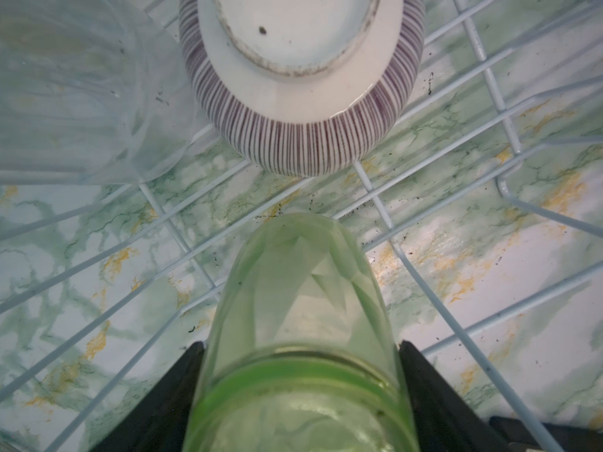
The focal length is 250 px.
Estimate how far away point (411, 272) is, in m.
0.174
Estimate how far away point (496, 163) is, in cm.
16.2
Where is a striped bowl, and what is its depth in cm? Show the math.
Position in the image: (293, 142)
Edge pixels: (193, 88), (411, 88)
Size in the image = 411 - 193 = 218 px
Actual size ≈ 8.9 cm
Depth = focal length * actual size / size in the image = 250 * 8.9 / 218 = 10.2 cm
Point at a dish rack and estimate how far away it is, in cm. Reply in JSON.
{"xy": [193, 251], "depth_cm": 17.7}
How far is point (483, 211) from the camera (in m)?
0.168
